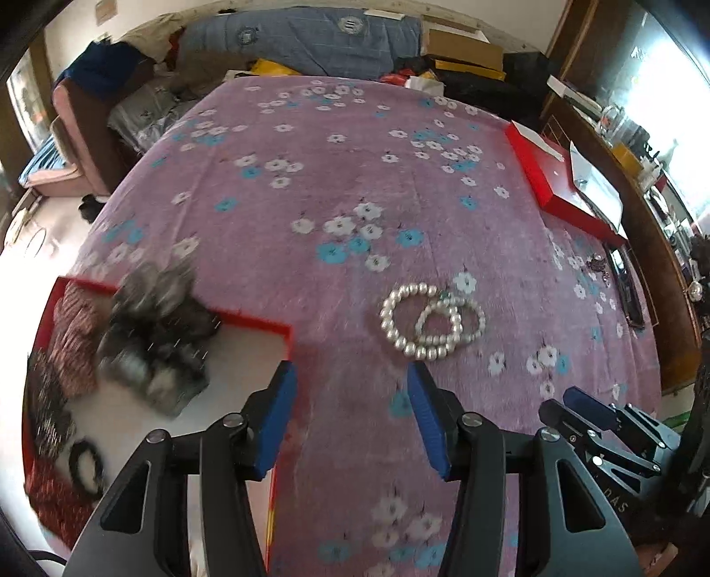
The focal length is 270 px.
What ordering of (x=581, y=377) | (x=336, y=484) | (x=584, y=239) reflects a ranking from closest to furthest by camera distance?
(x=336, y=484) → (x=581, y=377) → (x=584, y=239)

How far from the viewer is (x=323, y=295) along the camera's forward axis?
22.1cm

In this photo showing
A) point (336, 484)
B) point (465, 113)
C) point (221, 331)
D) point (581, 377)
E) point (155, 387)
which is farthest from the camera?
point (465, 113)

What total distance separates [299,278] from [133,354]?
0.144 metres

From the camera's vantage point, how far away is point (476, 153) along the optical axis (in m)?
0.356

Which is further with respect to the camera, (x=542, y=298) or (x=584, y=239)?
(x=584, y=239)

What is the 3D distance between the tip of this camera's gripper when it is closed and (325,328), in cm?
8.2

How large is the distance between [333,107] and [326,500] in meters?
0.497

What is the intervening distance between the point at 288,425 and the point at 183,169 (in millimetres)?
317

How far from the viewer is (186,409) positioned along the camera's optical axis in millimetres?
159

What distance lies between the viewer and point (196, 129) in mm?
306

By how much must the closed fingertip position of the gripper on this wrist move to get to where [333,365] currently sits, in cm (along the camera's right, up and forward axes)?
(-1.5, -1.6, 6.7)

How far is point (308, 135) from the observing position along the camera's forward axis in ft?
1.042

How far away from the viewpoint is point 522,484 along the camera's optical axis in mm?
58

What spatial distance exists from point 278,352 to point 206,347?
0.187 ft

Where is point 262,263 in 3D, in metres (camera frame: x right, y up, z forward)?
(-0.078, 0.029, 0.227)

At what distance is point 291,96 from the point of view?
37.1 centimetres

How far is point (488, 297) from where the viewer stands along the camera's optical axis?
0.242 metres

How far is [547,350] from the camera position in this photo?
22.5 cm

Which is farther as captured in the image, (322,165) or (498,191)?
(498,191)

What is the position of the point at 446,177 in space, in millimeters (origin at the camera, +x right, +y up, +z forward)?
(120, 153, 313)

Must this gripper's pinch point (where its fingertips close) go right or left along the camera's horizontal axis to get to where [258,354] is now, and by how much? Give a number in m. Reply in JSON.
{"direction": "left", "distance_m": 0.069}

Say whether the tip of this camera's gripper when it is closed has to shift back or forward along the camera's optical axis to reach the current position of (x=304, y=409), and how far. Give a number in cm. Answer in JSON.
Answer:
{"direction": "forward", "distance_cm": 5.0}

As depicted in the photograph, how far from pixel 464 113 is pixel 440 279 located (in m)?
0.405

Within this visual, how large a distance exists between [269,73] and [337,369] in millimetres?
1434

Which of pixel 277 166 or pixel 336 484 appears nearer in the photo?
pixel 336 484

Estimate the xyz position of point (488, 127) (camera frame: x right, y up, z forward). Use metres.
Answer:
(0.268, 0.337, 0.417)
